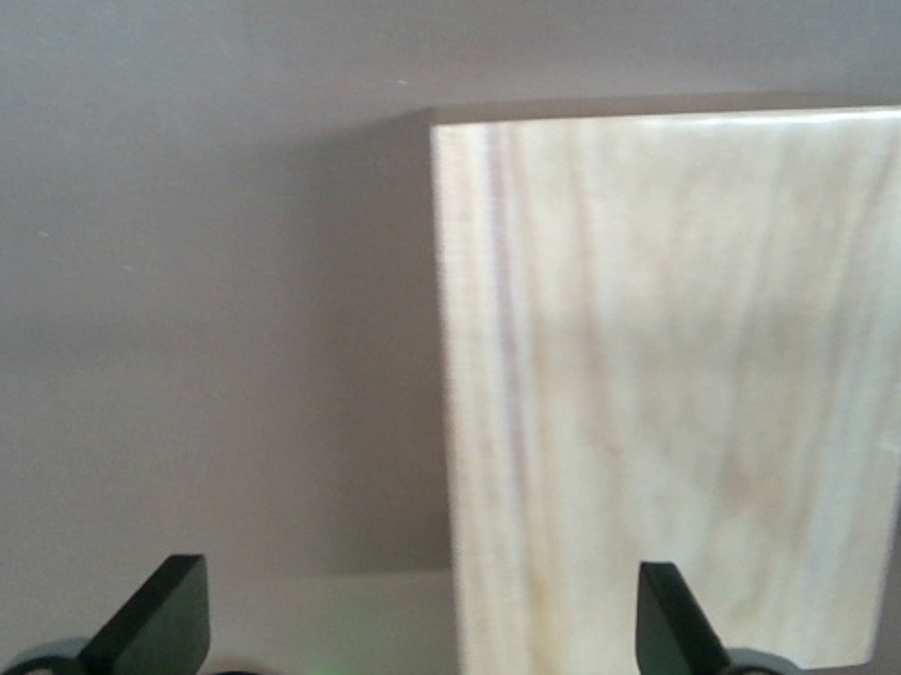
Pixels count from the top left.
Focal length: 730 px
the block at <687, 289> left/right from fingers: right: 12 centimeters
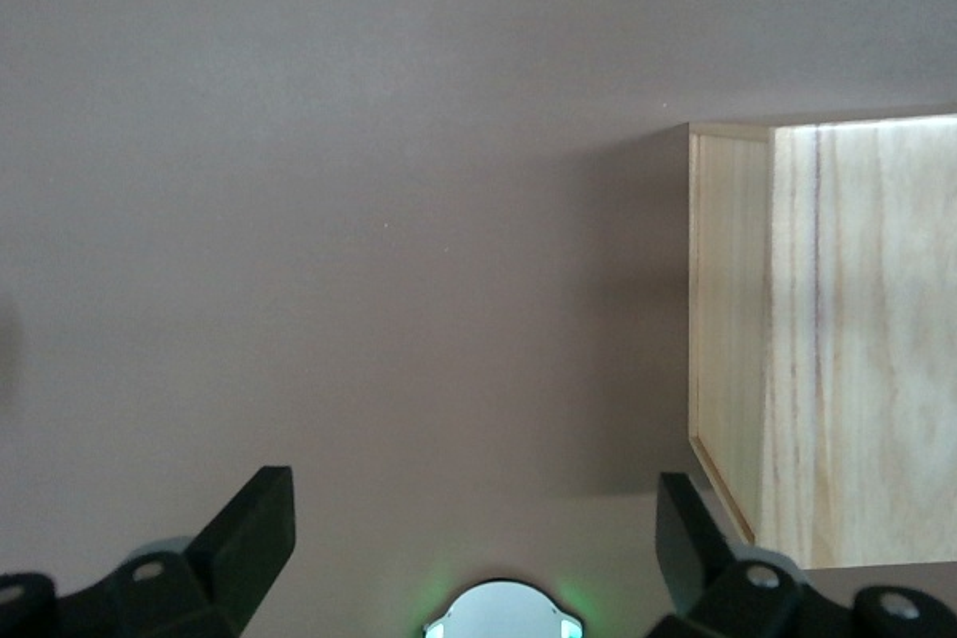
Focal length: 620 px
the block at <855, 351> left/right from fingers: right: 25 centimeters
